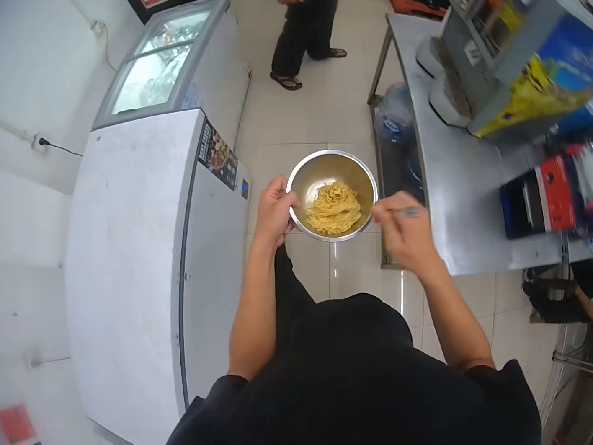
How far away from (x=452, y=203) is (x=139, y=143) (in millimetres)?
1165

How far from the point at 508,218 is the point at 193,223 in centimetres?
116.9

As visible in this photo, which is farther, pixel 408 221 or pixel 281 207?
pixel 281 207

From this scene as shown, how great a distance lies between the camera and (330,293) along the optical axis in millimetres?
1568

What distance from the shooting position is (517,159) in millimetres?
763

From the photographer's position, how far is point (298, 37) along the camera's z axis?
1545 millimetres

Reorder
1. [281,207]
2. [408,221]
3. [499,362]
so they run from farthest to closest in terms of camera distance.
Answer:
[499,362]
[281,207]
[408,221]

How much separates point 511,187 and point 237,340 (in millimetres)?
997

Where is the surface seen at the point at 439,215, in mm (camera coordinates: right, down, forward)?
(460, -26, 743)

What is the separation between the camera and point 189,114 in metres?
0.844

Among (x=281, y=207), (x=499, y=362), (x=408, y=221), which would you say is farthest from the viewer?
(x=499, y=362)

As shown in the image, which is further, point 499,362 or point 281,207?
point 499,362

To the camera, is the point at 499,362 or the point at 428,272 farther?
the point at 499,362

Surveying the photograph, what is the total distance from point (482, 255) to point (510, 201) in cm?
24.1

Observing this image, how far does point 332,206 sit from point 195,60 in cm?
106.0

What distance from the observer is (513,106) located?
1.659ft

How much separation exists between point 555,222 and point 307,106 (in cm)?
176.4

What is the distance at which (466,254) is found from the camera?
0.718 m

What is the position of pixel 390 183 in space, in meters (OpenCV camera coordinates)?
(0.565, -0.242, 1.481)

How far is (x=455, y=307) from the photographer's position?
342 mm

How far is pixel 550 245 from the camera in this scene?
67.7 centimetres

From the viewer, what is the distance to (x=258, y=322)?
43.2 centimetres

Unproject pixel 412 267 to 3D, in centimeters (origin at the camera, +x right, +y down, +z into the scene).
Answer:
(17.0, 6.5, 34.8)
